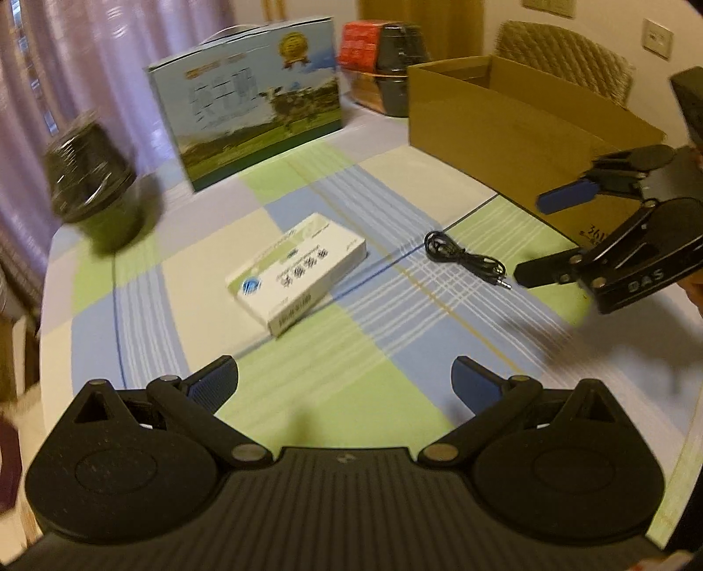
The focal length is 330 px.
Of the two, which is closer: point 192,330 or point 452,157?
point 192,330

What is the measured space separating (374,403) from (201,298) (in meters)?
0.199

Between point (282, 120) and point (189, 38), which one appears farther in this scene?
point (189, 38)

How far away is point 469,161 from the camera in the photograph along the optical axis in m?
0.389

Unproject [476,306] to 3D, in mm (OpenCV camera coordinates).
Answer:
(117, 24, 277)

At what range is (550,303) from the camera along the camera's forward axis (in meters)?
0.267

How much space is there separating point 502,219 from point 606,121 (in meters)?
0.269

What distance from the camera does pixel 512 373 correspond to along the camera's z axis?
231 mm

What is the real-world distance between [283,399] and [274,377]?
21 millimetres

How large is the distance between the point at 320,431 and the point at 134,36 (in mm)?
1406

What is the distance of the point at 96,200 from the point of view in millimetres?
299

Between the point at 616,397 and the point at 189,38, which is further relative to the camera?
the point at 189,38

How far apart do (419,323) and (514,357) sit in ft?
0.287

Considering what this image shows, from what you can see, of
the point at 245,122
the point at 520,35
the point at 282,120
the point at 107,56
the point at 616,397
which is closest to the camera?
the point at 616,397

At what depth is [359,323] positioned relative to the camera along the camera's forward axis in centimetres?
27.9

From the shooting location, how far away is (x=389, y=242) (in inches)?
13.28

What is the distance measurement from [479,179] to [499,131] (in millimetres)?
84

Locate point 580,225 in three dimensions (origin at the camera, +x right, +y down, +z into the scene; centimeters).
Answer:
(26.0, -6.0, 29.3)

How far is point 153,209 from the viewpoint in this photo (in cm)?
42.8

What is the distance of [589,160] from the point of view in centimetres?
24.3

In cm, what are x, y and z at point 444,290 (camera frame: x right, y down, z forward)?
(9.1, 1.0, 29.2)

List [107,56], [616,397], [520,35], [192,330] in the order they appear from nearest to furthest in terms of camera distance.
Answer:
[616,397]
[192,330]
[520,35]
[107,56]

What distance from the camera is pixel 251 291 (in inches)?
10.93
